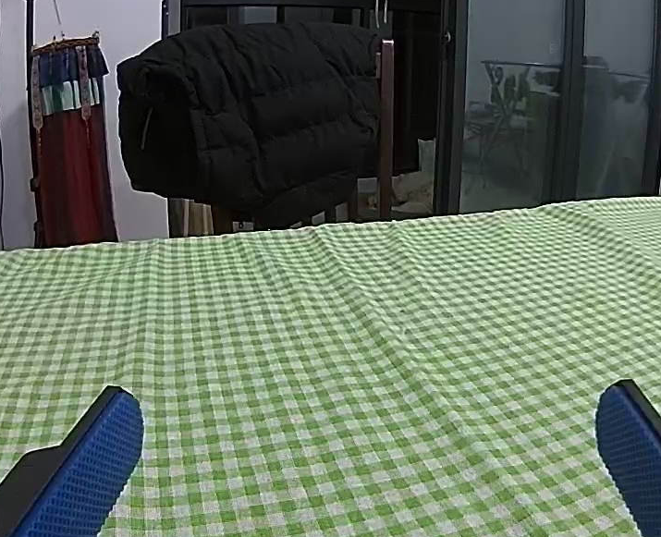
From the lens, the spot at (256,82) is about 0.964 meters away.
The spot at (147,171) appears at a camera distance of 1.039 meters.
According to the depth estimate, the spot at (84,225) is 1.495 meters from the camera.
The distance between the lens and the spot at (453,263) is 0.518 meters.
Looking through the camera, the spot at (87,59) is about 1.370 meters away.
